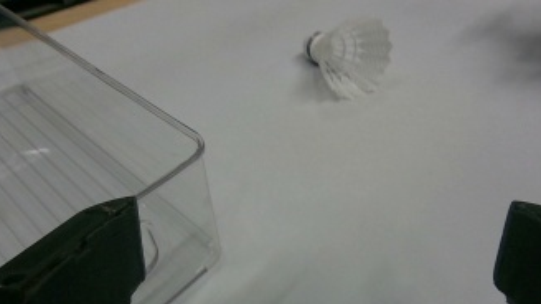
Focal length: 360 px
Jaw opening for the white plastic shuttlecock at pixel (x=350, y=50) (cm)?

Around 6.0 cm across.

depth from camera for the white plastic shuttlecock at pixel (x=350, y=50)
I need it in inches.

The camera is 11.5 in from the white plastic shuttlecock at pixel (x=350, y=50).

